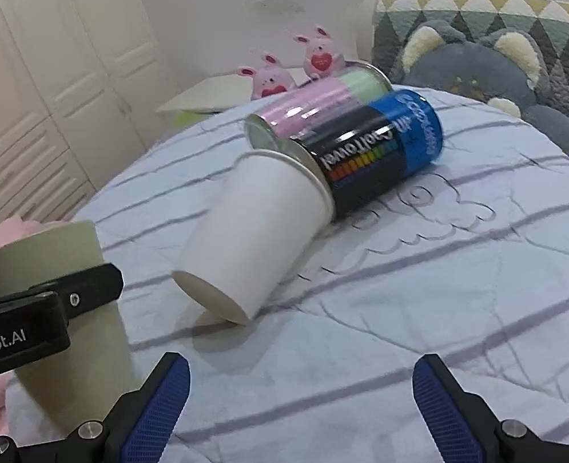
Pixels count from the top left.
Q1. What's the depth to point column 132, row 283?
a) 115.1cm b) 54.4cm c) 12.2cm d) 25.7cm
A1. d

Q2. What's the depth to point column 340, row 149?
a) 10.9cm b) 21.6cm c) 42.5cm d) 83.8cm
A2. b

Q3. What's the depth to point column 524, row 243?
a) 10.0cm b) 60.0cm c) 33.0cm d) 18.2cm
A3. d

Q4. What's the depth to point column 241, row 1?
a) 73.8cm b) 131.5cm
A4. b

Q5. What's the depth to point column 347, row 118?
a) 35.8cm b) 23.0cm c) 14.8cm
A5. b

Q6. What's the depth to point column 386, row 120?
a) 22.5cm b) 33.0cm
A6. a

Q7. Can you measure point column 347, row 118 to point column 524, row 243?
a) 7.4cm b) 14.2cm
A7. b

